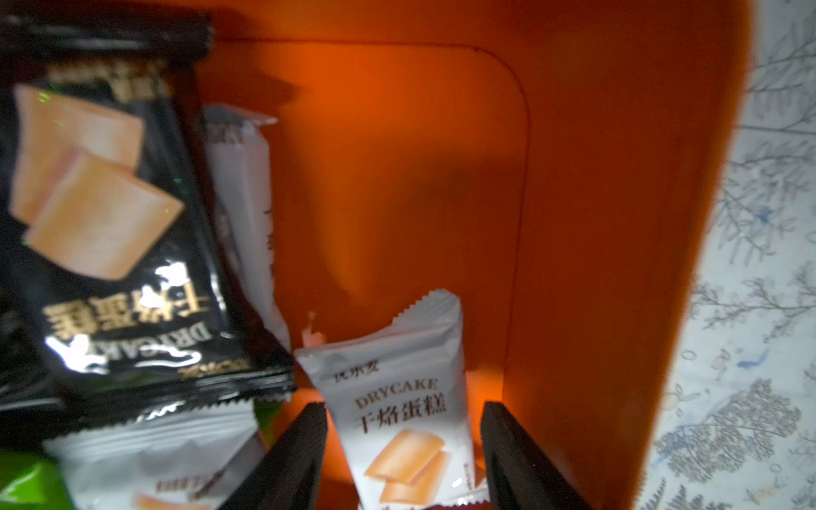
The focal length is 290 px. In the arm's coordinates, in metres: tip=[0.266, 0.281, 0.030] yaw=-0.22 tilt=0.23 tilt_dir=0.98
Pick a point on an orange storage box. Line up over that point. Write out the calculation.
Orange storage box: pixel (500, 144)
Spot straight below the gripper: (405, 415)
Offset right in the image ≈ 0.031 m
Offset up in the image ≈ 0.082 m
Image right, in the arm's axes = (cos(yaw), sin(yaw)) = (cos(-0.22), sin(-0.22)) = (0.976, -0.218)
Image up, in the arm's axes = (-sin(yaw), cos(yaw)) = (0.218, 0.976)
Move = offset right * image right + offset up * image up = 0.031 * (0.976, -0.218) + 0.082 * (0.218, 0.976) = (0.048, 0.073) m
Goal = tip + move = (0.266, 0.281) + (0.048, 0.073) = (0.314, 0.354) m
Length of the move = sqrt(0.048^2 + 0.073^2) = 0.087 m
Already lined up (within 0.02 m)? 0.087 >= 0.02, so no
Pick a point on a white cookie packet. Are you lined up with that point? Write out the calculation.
White cookie packet: pixel (174, 461)
Spot straight below the gripper: (405, 415)
Offset right in the image ≈ -0.062 m
Offset up in the image ≈ 0.003 m
Image right, in the arm's axes = (cos(yaw), sin(yaw)) = (cos(-0.22), sin(-0.22)) = (0.976, -0.218)
Image up, in the arm's axes = (-sin(yaw), cos(yaw)) = (0.218, 0.976)
Move = offset right * image right + offset up * image up = -0.062 * (0.976, -0.218) + 0.003 * (0.218, 0.976) = (-0.060, 0.016) m
Goal = tip + move = (0.266, 0.281) + (-0.060, 0.016) = (0.206, 0.297) m
Length of the move = sqrt((-0.060)^2 + 0.016^2) = 0.062 m
Lined up (within 0.02 m)? 0.062 >= 0.02, so no
